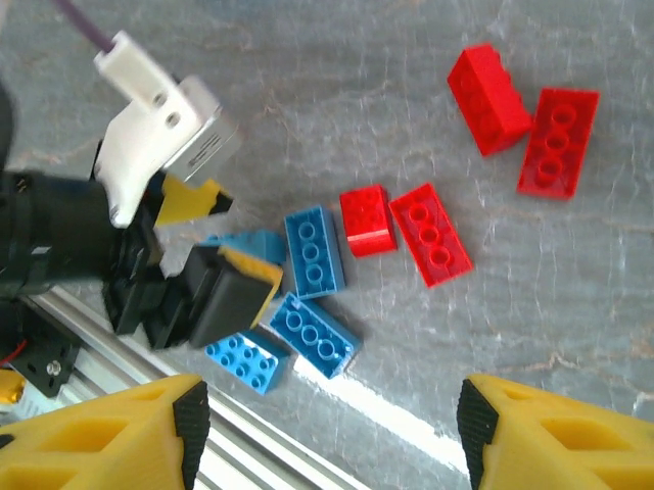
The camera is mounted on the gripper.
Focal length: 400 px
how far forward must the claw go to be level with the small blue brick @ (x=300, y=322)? ~17.7cm
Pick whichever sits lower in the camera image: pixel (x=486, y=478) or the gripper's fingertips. pixel (x=486, y=478)
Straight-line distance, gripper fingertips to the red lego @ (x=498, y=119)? ~21.1cm
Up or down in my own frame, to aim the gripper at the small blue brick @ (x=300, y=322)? down
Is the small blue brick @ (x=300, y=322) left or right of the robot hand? left
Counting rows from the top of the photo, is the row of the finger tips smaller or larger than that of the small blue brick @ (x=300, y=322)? larger
